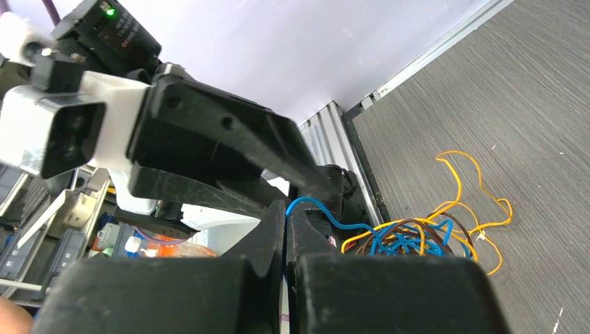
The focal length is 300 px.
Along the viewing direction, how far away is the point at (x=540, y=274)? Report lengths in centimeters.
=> 30.9cm
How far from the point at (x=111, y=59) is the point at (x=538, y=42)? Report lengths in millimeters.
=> 527mm
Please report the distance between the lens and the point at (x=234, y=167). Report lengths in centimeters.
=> 20.3cm
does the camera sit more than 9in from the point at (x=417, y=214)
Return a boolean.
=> True
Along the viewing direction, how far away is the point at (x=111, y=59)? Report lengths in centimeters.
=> 21.1cm
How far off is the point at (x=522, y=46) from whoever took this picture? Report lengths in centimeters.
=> 43.1cm
